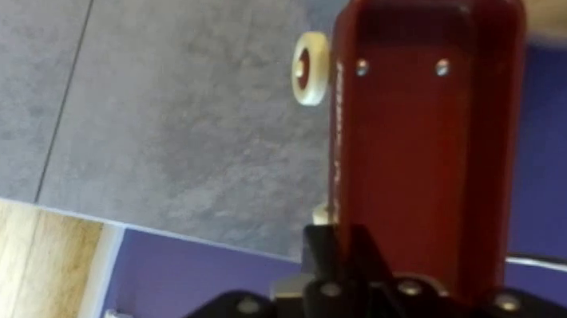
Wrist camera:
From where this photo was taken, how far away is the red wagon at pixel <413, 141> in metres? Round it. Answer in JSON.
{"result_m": 0.18}
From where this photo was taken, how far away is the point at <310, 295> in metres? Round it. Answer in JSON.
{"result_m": 0.13}
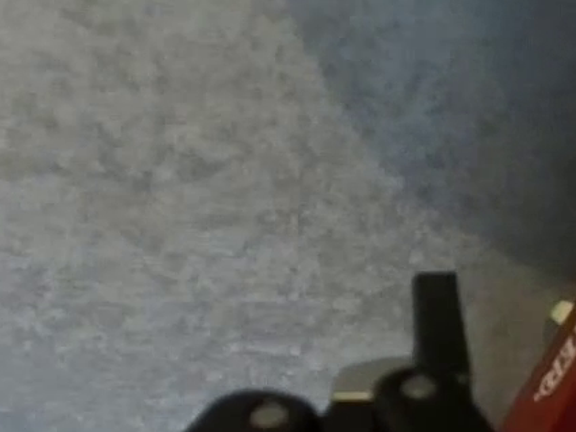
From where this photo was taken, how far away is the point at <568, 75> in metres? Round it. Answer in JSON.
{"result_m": 0.21}
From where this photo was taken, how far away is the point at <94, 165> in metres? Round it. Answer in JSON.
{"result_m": 0.19}
